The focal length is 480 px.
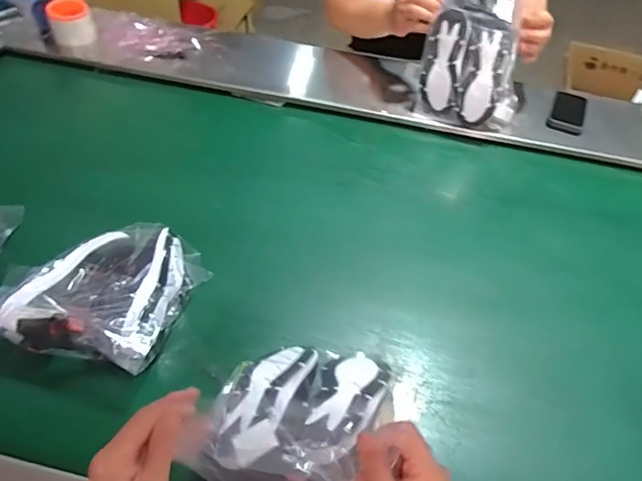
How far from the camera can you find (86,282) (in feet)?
1.965

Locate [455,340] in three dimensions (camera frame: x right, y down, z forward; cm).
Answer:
(24.1, 17.9, 84.2)

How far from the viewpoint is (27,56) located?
3.571 ft

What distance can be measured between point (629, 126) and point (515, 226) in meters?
0.451

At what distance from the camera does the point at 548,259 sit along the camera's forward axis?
81.3 centimetres

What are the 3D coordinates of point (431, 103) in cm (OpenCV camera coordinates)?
(22.4, -27.6, 97.7)

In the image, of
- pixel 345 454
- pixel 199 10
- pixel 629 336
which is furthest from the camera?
pixel 199 10

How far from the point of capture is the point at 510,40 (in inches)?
35.07

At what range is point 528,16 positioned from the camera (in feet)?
3.148

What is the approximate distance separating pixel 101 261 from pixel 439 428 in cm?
47.3

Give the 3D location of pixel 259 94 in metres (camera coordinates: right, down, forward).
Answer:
(-0.134, -0.318, 1.079)

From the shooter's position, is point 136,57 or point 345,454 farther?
point 136,57

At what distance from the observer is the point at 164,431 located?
0.376 metres

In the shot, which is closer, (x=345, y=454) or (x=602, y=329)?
(x=345, y=454)

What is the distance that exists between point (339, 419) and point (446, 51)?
0.746 metres

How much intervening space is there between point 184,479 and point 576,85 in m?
1.821

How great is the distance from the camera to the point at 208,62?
112.2 centimetres

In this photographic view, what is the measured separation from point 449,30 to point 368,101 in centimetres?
20.7

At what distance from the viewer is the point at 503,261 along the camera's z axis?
2.732ft

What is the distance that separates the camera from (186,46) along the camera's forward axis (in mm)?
1140

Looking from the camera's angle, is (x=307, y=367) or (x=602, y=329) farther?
(x=602, y=329)

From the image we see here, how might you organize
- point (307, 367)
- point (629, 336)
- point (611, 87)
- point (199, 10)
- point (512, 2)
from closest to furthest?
point (307, 367), point (629, 336), point (512, 2), point (611, 87), point (199, 10)

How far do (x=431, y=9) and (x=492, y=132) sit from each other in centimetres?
26.2
